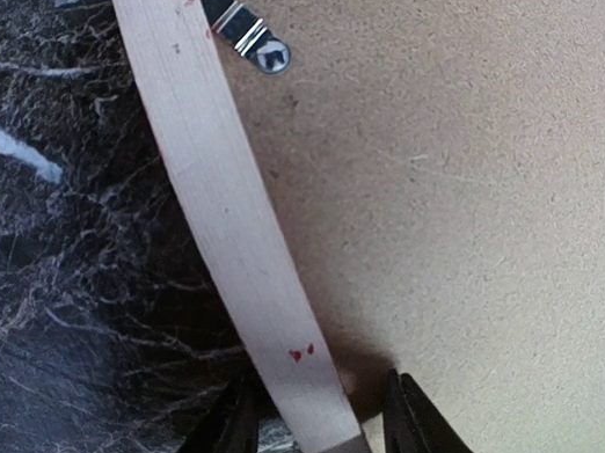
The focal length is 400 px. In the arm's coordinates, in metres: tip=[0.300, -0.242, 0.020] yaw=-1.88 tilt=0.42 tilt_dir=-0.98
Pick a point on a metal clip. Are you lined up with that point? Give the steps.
Metal clip: pixel (246, 29)
Spot straight below the gripper: (320, 394)
Gap right in the image ≈ -0.015 m
Gap up in the image ≈ 0.089 m
Image right, in the arm's axes = (cos(yaw), sin(yaw)) = (cos(-1.88), sin(-1.88)) = (-0.304, -0.953)
Image up, in the arm's axes = (-sin(yaw), cos(yaw)) = (0.953, -0.304)
Move = gap right · image right + gap up · image up = -0.015 · (-0.304, -0.953) + 0.089 · (0.953, -0.304) = (0.089, -0.013) m
Goal = tip + move = (0.300, -0.242) + (0.089, -0.013) = (0.389, -0.255) m
Length of the move = √(0.089² + (-0.013)²) = 0.090 m
Lined up (within 0.02 m)? 0.090 ≥ 0.02, so no
